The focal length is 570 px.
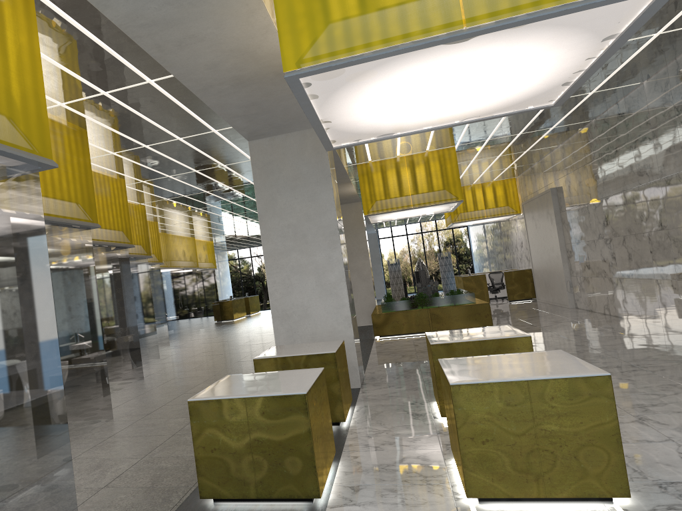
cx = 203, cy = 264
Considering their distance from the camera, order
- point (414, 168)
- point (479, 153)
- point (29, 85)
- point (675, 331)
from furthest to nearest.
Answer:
point (479, 153) → point (414, 168) → point (675, 331) → point (29, 85)

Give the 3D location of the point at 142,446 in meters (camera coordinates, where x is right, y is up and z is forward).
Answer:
(-0.96, -2.86, 8.90)

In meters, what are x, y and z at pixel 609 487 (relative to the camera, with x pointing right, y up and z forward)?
(3.48, -1.91, 4.86)

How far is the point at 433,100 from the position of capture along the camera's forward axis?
258 inches

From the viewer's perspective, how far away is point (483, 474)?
204 inches

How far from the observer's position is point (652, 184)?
13.7m

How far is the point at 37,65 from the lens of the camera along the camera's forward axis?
6.29 m

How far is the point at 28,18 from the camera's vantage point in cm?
624

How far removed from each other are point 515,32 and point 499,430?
138 inches

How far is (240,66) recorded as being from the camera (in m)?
8.00

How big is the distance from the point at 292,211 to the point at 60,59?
5.62 metres

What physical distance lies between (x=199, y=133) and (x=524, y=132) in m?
10.8

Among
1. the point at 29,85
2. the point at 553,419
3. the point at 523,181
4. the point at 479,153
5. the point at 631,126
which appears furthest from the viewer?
the point at 523,181

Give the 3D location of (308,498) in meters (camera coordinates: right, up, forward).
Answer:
(1.04, -2.34, 5.69)

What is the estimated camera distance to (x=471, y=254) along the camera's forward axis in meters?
46.4

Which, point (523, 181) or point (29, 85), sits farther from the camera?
point (523, 181)

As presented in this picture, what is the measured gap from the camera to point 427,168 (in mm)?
18348

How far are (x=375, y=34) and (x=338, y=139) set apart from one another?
117 inches

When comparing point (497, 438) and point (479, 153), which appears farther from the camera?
point (479, 153)

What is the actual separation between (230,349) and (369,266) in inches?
296

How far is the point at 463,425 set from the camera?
5.23 m

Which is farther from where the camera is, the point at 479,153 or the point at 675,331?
the point at 479,153

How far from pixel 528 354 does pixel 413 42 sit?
12.0 ft
